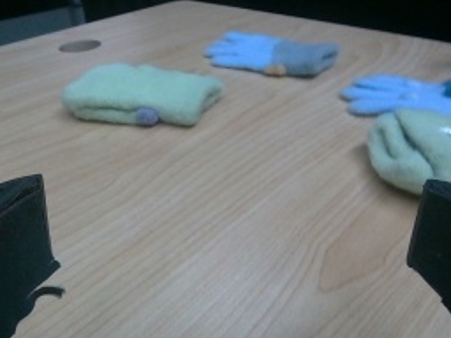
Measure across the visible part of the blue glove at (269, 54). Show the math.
Real size ≈ 12.7 cm
Edges: (209, 46), (331, 64)
Apparent size = √((331 - 209)² + (64 - 46)²) = 123 px
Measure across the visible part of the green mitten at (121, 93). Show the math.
Real size ≈ 11.8 cm
Edges: (64, 92), (219, 96)
Apparent size = √((219 - 64)² + (96 - 92)²) = 155 px
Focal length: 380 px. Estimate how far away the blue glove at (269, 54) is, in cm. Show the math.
Distance from the camera = focal length · real size / apparent size = 380 · 12.7 / 123 = 39.2 cm
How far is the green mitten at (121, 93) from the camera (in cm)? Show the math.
Distance from the camera = focal length · real size / apparent size = 380 · 11.8 / 155 = 28.9 cm
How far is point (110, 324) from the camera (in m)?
0.149
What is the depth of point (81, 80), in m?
0.299
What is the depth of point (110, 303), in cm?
15.7
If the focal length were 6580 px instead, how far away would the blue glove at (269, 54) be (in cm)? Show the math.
Distance from the camera = focal length · real size / apparent size = 6580 · 12.7 / 123 = 679.4 cm
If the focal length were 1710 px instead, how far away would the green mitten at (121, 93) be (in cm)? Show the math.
Distance from the camera = focal length · real size / apparent size = 1710 · 11.8 / 155 = 130.2 cm
